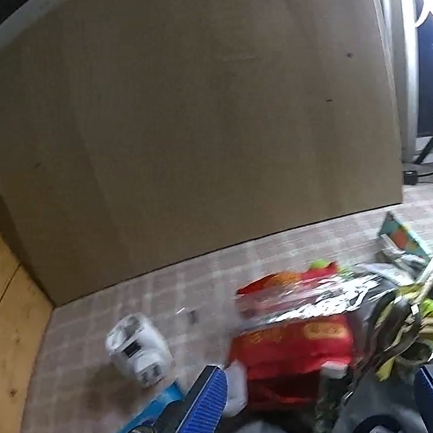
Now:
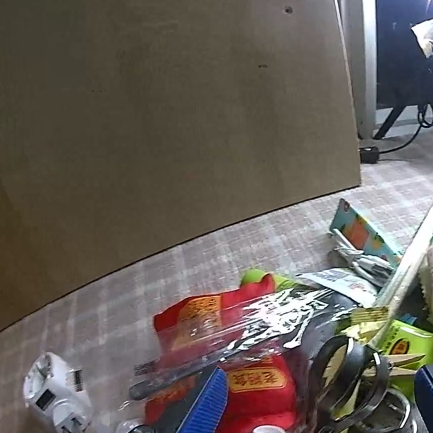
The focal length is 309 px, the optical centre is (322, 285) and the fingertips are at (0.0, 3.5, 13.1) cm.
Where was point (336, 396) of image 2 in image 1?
[385, 333]
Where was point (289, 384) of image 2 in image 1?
[349, 335]
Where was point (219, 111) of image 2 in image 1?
[291, 133]
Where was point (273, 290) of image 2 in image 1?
[337, 274]
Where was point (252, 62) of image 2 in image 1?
[319, 96]
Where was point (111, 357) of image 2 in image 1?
[189, 323]
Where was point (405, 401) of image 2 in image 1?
out of view
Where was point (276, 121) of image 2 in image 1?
[337, 145]
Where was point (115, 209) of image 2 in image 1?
[198, 205]
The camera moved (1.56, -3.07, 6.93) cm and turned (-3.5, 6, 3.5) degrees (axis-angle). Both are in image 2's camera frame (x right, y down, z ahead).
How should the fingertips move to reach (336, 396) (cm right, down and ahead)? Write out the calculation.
Match in image 1: (385, 333)
Lens distortion: small
With the camera's turn undone = (385, 333) rotated by (3.5, -6, -3.5) degrees = (354, 310)
Shift in y = 310 - 396 = -86 px
Pixels from centre = 310 - 285 = 25 px
Depth = (focal length · move down - pixels from centre · move ahead) / shift = (309 · (-3.07) - 25 · 6.93) / (-86) = (-948.63 - 173.25) / (-86) = -1121.88 / (-86) = 13.0 cm
Right of the camera ≈ 0.6 cm
Down from the camera ≈ 4.9 cm
From the fingertips = (right, down, depth) - fingertips = (0.6, 4.9, 13.0) - (0.0, 3.5, 13.1) = (0.6, 1.4, -0.1) cm
Between the fingers? maybe
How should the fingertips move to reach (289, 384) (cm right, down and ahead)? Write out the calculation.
Match in image 1: (349, 335)
Lens distortion: small
With the camera's turn undone = (349, 335) rotated by (3.5, -6, -3.5) degrees = (319, 315)
Shift in y = 315 - 384 = -69 px
Pixels from centre = 315 - 285 = 30 px
Depth = (focal length · move down - pixels from centre · move ahead) / shift = (309 · (-3.07) - 30 · 6.93) / (-69) = (-948.63 - 207.9) / (-69) = -1156.53 / (-69) = 16.8 cm
Right of the camera ≈ -1.9 cm
Down from the camera ≈ 5.6 cm
From the fingertips = (right, down, depth) - fingertips = (-1.9, 5.6, 16.8) - (0.0, 3.5, 13.1) = (-1.9, 2.1, 3.7) cm
Between the fingers? no
